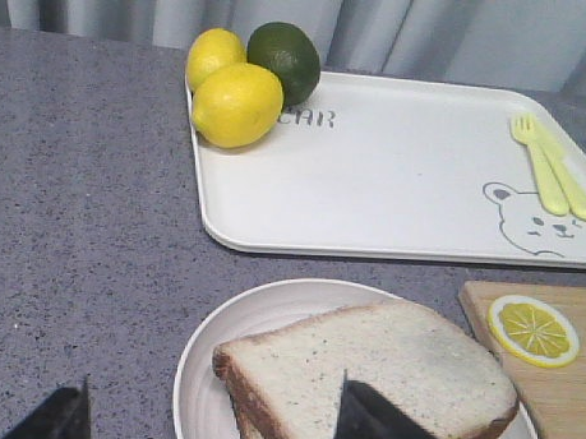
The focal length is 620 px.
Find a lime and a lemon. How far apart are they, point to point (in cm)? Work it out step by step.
Lime: at (278, 45), depth: about 54.9 cm
Lemon: at (531, 328), depth: about 41.2 cm
Gap in the image plane: about 28.0 cm
Depth gap = 54.9 - 41.2 = 13.7 cm
Straight-line distance = sqrt(gap in the image plane^2 + depth gap^2) = sqrt(28.0^2 + 13.7^2) = 31.2 cm
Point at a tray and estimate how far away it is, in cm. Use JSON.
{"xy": [397, 169], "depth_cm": 55.5}
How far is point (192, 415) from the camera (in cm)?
33.7
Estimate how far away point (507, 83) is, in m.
0.744
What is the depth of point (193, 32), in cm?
65.0
